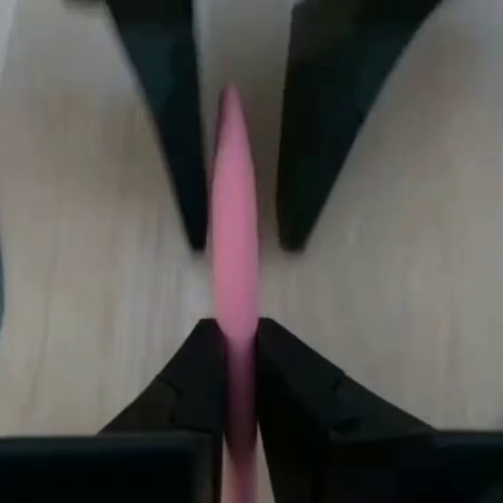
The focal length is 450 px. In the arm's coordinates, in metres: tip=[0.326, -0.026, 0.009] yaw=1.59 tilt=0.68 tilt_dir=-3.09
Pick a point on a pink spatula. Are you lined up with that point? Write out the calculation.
Pink spatula: at (235, 235)
Going straight down, the gripper lands at: (229, 335)
Offset right in the image ≈ 0.001 m
Offset up in the image ≈ 0.021 m
Image right, in the arm's axes = (cos(yaw), sin(yaw)) = (cos(1.59), sin(1.59)) = (-0.019, 1.000)
Image up, in the arm's axes = (-sin(yaw), cos(yaw)) = (-1.000, -0.019)
Move = offset right · image right + offset up · image up = 0.001 · (-0.019, 1.000) + 0.021 · (-1.000, -0.019) = (-0.021, 0.001) m
Target = tip + move = (0.326, -0.026) + (-0.021, 0.001) = (0.305, -0.025) m
Length of the move = √((-0.021)² + 0.001²) = 0.021 m
Lined up (within 0.02 m)? 0.021 ≥ 0.02, so no
